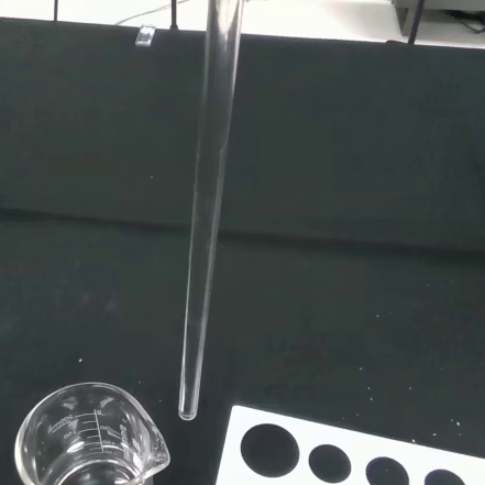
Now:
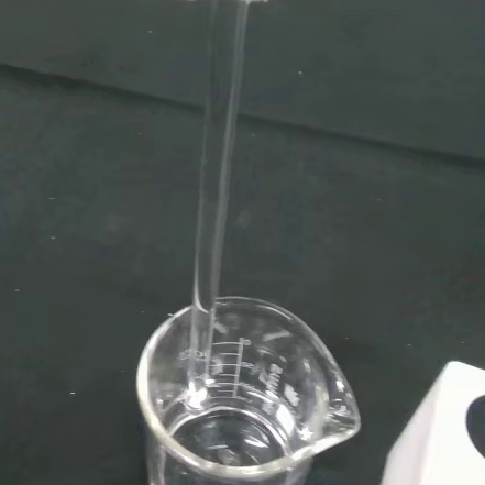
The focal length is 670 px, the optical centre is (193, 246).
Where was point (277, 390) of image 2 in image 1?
[128, 442]
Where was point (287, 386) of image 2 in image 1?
[132, 439]
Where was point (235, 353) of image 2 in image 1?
[94, 421]
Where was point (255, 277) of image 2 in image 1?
[121, 353]
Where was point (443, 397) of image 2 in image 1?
[228, 431]
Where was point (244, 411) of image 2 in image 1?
[110, 461]
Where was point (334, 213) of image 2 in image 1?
[181, 293]
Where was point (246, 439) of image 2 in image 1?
[115, 480]
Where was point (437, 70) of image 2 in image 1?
[258, 164]
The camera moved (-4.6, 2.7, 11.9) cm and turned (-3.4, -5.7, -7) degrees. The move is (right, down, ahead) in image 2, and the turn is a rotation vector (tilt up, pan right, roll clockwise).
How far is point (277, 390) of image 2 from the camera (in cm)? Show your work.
In image 1: (128, 442)
Lens distortion: small
Without the rotation = (128, 442) rotated by (3.4, 5.7, 7) degrees = (175, 393)
Shift in x = 175 - 277 = -102 px
Pixels from centre = 175 - 193 = -18 px
Depth = (focal length × move right - pixels from centre × move ahead) / shift = (670 × (-4.6) - (-18) × 11.9) / (-102) = (-3082 - (-214.2)) / (-102) = -2867.8 / (-102) = 28.1 cm
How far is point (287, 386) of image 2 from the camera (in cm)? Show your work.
In image 1: (132, 439)
Lens distortion: small
Without the rotation = (132, 439) rotated by (3.4, 5.7, 7) degrees = (179, 391)
Shift in x = 179 - 287 = -108 px
Pixels from centre = 179 - 193 = -14 px
Depth = (focal length × move right - pixels from centre × move ahead) / shift = (670 × (-4.6) - (-14) × 11.9) / (-108) = (-3082 - (-166.6)) / (-108) = -2915.4 / (-108) = 27.0 cm
